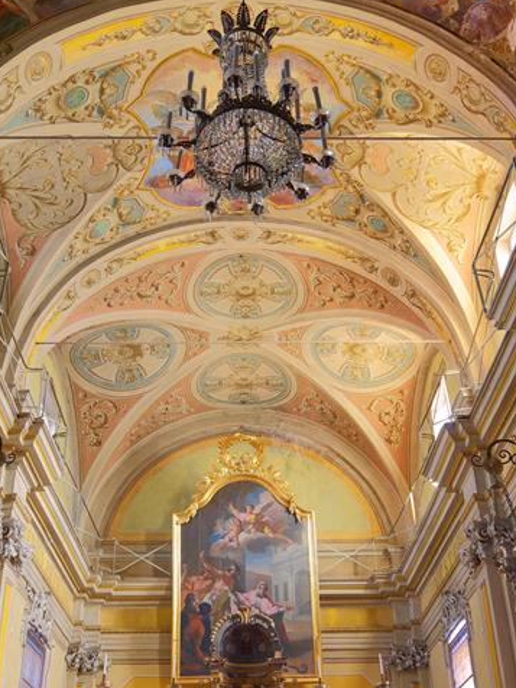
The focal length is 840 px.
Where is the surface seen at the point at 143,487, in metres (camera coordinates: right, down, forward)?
(-2.44, 3.09, 17.60)

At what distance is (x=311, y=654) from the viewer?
49.4 ft

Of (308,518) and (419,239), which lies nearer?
(419,239)

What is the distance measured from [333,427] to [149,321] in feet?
16.3

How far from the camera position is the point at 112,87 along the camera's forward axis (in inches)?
436

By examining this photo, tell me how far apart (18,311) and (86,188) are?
78.3 inches

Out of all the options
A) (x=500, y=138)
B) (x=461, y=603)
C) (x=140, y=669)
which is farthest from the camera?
(x=140, y=669)

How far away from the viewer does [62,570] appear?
1450 centimetres

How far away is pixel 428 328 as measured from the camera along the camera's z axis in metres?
14.1

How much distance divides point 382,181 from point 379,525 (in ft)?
26.1

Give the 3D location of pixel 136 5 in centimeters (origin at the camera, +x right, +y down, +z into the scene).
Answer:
(-142, -388, 1009)

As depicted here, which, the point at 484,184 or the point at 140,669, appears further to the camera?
the point at 140,669

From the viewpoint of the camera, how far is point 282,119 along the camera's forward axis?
268 inches

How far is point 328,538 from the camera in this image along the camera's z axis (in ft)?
56.9

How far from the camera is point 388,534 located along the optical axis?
17204 mm

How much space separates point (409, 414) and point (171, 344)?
15.7 feet

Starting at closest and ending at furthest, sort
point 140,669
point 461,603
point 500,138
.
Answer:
point 500,138 < point 461,603 < point 140,669

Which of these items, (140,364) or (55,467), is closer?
(55,467)

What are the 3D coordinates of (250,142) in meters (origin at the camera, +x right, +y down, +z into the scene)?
(-0.07, -1.57, 6.82)

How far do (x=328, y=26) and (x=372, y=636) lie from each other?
36.1ft

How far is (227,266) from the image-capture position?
14601mm

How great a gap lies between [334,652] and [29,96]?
445 inches

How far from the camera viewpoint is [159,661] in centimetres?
1553
